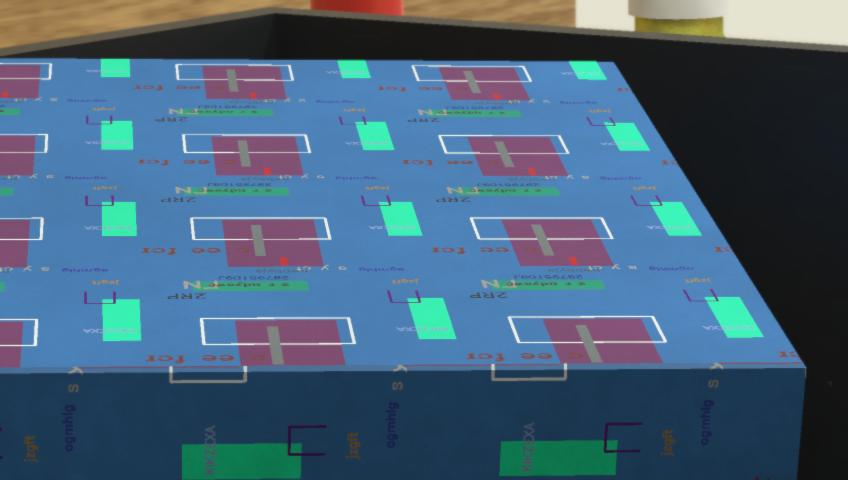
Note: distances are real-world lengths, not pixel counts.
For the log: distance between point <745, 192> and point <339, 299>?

22.9 centimetres

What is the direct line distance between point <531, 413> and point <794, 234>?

23.8 centimetres

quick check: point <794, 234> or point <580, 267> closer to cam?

Point <580, 267>

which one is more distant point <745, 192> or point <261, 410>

Point <745, 192>

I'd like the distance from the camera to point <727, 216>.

73.9 centimetres

